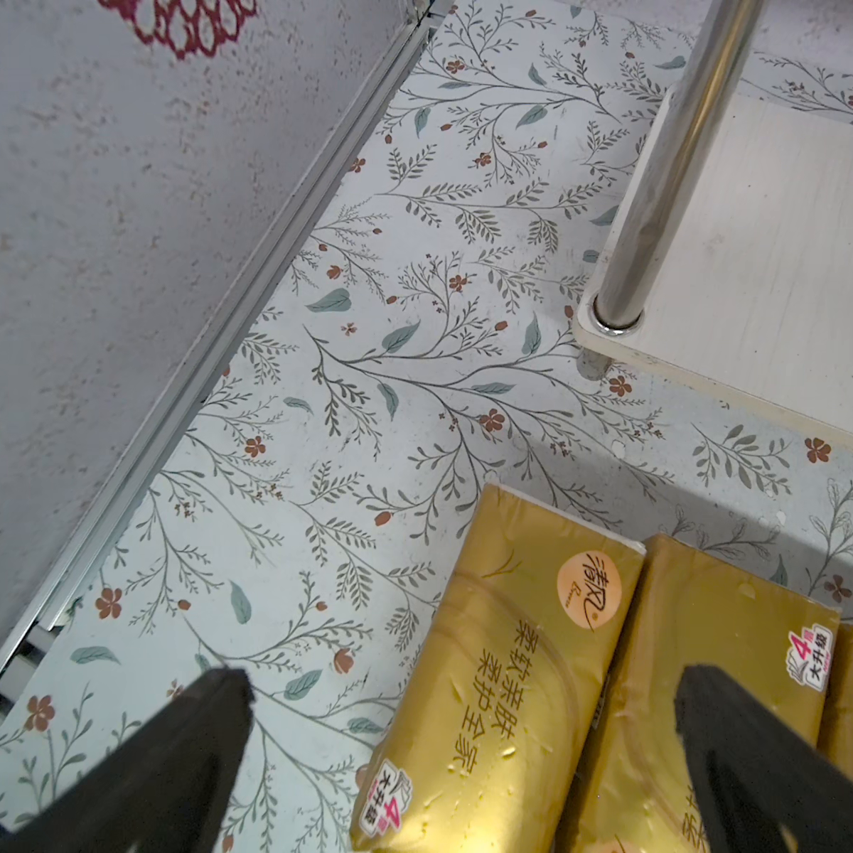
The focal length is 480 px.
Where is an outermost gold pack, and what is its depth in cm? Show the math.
Pixel: (473, 762)
Edges: (416, 664), (588, 722)
Span in pixels = sqrt((588 - 416)**2 + (722 - 664)**2) = 182 px
Physical span ~ 7.7 cm
Distance = focal length * physical span / span in pixels = 480 * 7.7 / 182 = 20.3 cm
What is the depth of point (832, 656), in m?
0.209
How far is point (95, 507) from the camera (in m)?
0.345
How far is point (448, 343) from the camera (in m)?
0.342
